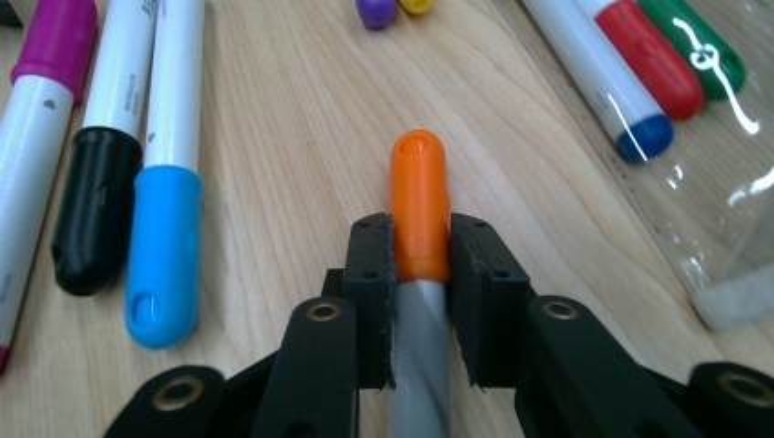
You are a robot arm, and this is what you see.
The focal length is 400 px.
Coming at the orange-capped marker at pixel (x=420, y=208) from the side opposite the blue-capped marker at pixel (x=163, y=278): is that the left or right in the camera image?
Right.
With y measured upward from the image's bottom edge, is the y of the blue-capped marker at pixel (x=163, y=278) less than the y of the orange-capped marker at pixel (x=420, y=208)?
Yes.
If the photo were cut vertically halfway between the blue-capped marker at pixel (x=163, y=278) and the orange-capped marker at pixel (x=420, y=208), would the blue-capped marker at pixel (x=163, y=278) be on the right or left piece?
Left.
